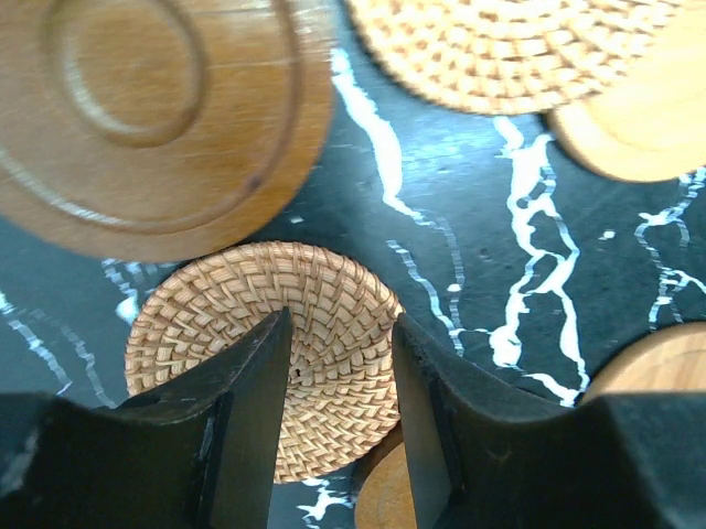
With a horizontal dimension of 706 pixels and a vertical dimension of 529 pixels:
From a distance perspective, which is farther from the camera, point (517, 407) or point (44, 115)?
point (44, 115)

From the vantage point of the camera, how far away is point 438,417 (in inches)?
2.84

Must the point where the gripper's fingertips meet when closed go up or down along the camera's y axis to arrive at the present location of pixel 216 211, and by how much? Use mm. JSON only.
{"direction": "up", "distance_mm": 36}

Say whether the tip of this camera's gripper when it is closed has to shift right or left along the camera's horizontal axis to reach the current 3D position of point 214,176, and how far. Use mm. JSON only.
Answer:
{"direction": "left", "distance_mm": 36}

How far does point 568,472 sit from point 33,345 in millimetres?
169

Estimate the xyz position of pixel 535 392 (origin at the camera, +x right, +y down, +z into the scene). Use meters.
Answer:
(0.083, 0.055, 0.188)

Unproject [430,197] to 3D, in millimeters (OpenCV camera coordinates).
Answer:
(29, -23, 145)

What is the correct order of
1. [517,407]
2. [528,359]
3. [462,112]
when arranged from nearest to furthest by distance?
1. [517,407]
2. [462,112]
3. [528,359]

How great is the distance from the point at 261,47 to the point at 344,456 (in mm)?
145

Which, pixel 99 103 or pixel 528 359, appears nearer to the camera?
pixel 99 103

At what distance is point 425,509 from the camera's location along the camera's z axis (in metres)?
0.08

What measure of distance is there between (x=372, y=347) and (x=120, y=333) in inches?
3.48

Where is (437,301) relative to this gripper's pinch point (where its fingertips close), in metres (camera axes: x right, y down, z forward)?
(0.036, -0.006, 0.013)

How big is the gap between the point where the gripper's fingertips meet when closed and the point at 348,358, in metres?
0.02

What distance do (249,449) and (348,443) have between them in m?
0.09

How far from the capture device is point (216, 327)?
5.71 inches

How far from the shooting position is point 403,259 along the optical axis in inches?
6.02

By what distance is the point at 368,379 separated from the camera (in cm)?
16.0

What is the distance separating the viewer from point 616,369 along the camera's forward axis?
0.595ft

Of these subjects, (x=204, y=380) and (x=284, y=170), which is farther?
(x=284, y=170)

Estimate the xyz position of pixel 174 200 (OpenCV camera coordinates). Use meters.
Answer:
(-0.050, -0.020, 0.126)

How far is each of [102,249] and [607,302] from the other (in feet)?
0.61

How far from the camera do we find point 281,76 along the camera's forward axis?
115mm

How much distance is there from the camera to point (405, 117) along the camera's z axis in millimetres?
133

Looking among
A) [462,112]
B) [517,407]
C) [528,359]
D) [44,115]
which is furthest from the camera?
[528,359]

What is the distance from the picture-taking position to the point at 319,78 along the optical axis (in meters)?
0.12

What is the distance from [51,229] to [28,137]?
26 millimetres
